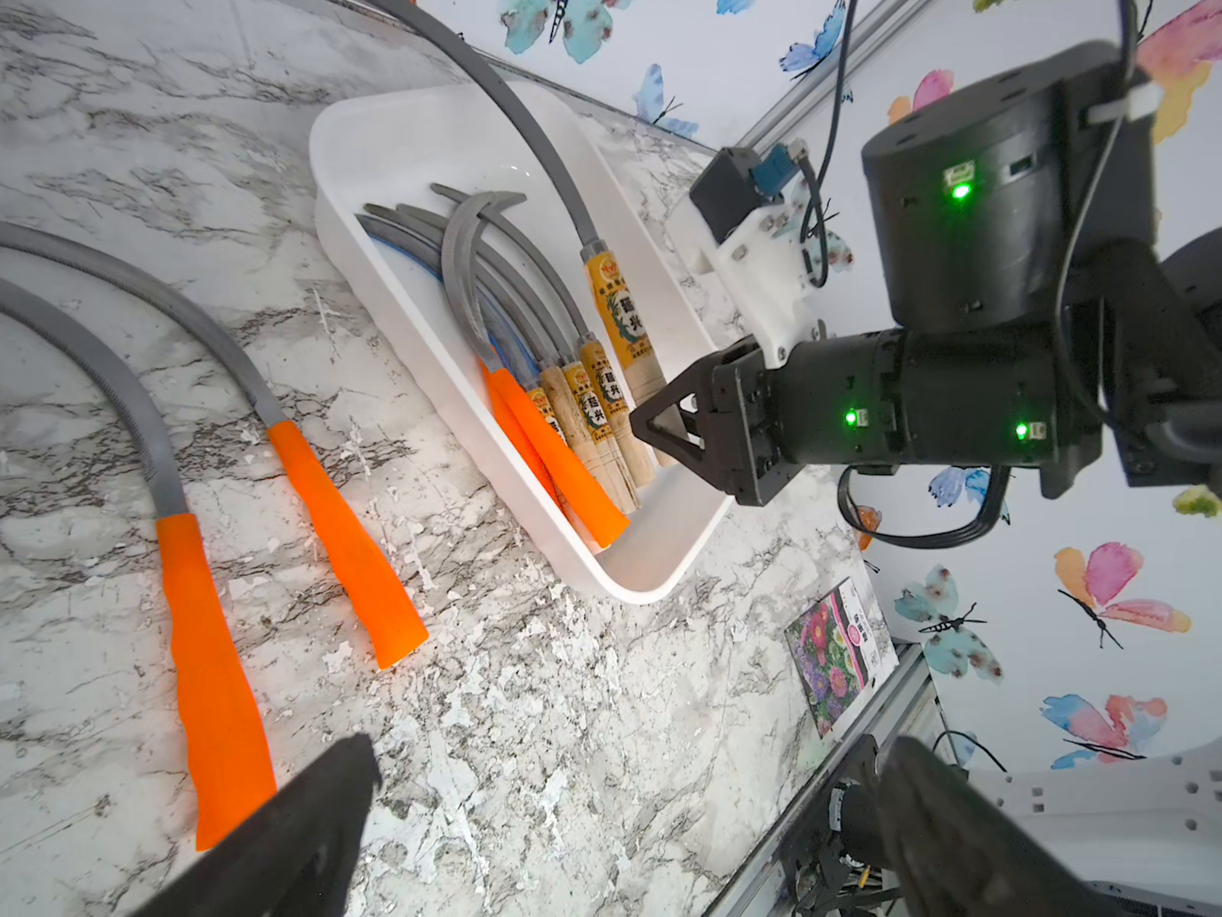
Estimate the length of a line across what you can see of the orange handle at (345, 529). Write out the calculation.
Real size ≈ 14.0 cm
Edges: (296, 426), (406, 655)
Size in pixels = √((406 - 296)² + (655 - 426)²) = 254 px
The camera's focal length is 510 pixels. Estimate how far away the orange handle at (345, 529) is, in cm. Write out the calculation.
Depth = focal length · real size / size in pixels = 510 · 14.0 / 254 = 28.1 cm
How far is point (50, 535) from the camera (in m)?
0.233
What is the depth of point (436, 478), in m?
0.356
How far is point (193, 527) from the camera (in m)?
0.259
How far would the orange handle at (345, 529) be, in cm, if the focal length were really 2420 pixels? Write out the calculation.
Depth = focal length · real size / size in pixels = 2420 · 14.0 / 254 = 133.4 cm
